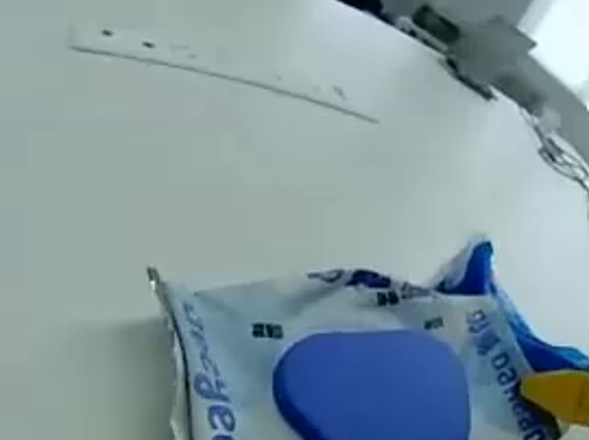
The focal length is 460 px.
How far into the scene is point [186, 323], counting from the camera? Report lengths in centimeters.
15.4 cm.
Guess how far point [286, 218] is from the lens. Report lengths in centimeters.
26.0 cm.
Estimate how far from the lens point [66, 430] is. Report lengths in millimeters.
121 mm.
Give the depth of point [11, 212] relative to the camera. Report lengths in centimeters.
17.0 cm.
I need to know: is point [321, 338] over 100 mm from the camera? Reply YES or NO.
YES.
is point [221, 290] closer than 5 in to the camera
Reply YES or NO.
NO.
